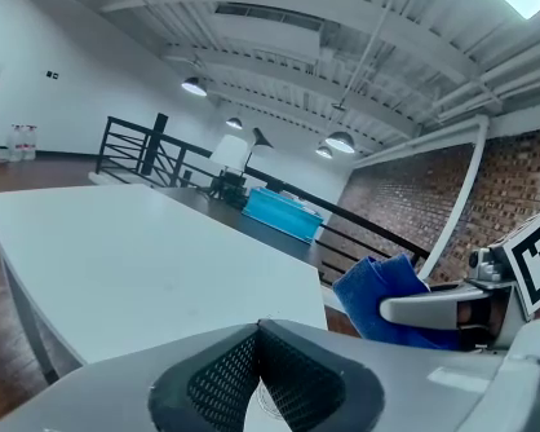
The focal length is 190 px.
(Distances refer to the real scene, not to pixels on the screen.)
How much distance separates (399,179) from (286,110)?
303.1cm

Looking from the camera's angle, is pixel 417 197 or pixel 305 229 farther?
pixel 417 197

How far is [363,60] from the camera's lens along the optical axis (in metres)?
1.787

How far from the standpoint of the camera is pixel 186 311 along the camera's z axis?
27.2 centimetres

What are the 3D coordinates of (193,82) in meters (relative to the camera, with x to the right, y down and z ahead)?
(-1.331, -2.419, 2.918)

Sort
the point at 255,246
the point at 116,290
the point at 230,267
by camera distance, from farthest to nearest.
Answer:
the point at 255,246 > the point at 230,267 > the point at 116,290

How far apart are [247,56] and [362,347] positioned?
4223 millimetres

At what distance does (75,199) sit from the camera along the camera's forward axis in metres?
0.374

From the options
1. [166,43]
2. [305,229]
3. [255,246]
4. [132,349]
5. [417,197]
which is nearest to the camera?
[132,349]

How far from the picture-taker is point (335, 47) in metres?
1.928

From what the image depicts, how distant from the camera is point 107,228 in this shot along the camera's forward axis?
0.354 m

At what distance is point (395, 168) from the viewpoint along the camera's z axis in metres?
3.217

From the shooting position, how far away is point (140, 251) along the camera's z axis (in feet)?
1.132

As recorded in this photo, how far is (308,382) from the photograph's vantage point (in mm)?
63

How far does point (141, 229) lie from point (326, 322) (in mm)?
487

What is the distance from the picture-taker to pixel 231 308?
12.77 inches

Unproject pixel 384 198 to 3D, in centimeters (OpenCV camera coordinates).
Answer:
(202.7, -30.6, 323.2)

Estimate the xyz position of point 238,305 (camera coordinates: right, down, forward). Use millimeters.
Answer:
(-57, 167, 338)

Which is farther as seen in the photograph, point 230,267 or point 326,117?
point 326,117

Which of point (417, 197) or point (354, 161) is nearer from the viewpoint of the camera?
point (417, 197)

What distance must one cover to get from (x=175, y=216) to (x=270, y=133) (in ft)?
15.829

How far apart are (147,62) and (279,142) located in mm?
3620

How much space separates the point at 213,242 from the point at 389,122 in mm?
3657
